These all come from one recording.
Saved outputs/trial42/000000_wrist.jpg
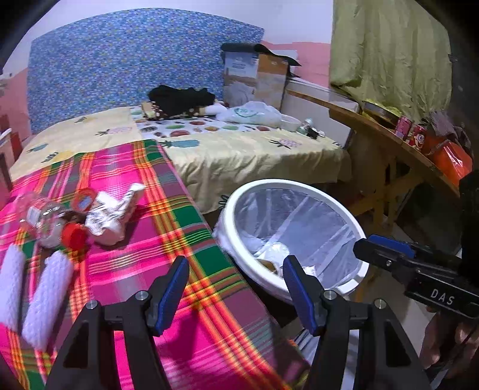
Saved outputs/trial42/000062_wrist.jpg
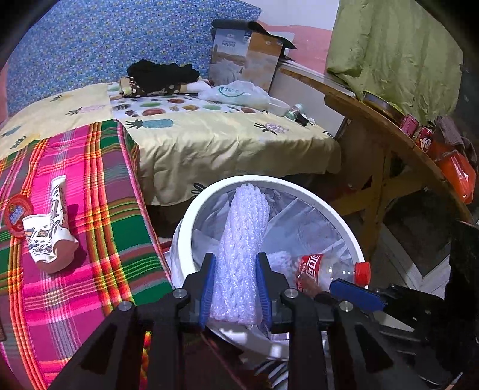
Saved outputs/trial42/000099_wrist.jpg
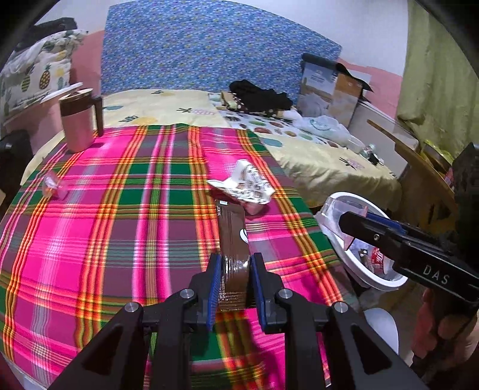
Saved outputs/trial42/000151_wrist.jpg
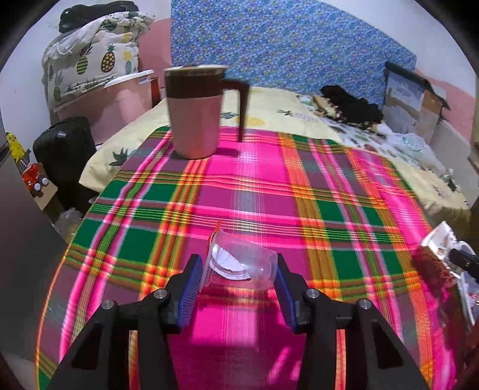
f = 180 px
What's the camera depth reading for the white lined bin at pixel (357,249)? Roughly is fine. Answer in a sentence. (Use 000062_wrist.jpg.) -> The range from the camera to the white lined bin at pixel (357,249) is 22 cm.
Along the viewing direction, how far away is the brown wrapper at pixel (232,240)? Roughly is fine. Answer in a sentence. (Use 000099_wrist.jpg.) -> The distance between the lens and the brown wrapper at pixel (232,240) is 13 cm.
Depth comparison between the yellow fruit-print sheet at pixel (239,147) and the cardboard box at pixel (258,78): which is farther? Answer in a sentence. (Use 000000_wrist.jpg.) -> Looking at the yellow fruit-print sheet at pixel (239,147) and the cardboard box at pixel (258,78), the one further back is the cardboard box.
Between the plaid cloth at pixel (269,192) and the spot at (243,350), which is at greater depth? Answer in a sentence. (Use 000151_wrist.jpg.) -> Between the plaid cloth at pixel (269,192) and the spot at (243,350), the greater distance from the camera belongs to the plaid cloth at pixel (269,192).
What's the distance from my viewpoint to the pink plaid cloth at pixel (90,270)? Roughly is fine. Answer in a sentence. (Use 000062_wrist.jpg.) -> The pink plaid cloth at pixel (90,270) lies at roughly 12 cm from the camera.
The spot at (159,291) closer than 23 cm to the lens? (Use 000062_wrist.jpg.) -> yes
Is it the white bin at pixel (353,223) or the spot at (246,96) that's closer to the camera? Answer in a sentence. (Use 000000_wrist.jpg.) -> Comparing the white bin at pixel (353,223) and the spot at (246,96), the smaller distance from the camera belongs to the white bin at pixel (353,223).
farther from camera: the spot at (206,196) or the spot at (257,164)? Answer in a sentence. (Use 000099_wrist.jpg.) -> Ranking the spot at (206,196) and the spot at (257,164) by depth, the farther comes out as the spot at (257,164).
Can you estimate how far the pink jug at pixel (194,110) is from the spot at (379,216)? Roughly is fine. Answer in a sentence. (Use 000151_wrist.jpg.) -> As the crow flies, the spot at (379,216) to the pink jug at pixel (194,110) is 29 cm.
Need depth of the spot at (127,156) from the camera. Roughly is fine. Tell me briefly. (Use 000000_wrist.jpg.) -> The depth of the spot at (127,156) is 35 cm.
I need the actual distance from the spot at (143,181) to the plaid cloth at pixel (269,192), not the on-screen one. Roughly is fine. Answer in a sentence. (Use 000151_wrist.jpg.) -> The straight-line distance between the spot at (143,181) and the plaid cloth at pixel (269,192) is 16 cm.
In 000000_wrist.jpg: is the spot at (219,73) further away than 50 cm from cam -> yes
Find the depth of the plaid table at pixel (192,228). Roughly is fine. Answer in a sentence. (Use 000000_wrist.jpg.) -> The camera's distance to the plaid table at pixel (192,228) comes out to 23 cm.
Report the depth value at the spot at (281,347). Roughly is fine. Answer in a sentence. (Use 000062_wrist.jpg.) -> The spot at (281,347) has a depth from the camera of 11 cm.
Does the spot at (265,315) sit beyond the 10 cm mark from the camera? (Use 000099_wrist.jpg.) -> no
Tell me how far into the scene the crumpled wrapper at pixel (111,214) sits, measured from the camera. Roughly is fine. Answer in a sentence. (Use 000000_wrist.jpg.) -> The distance from the camera to the crumpled wrapper at pixel (111,214) is 17 cm.
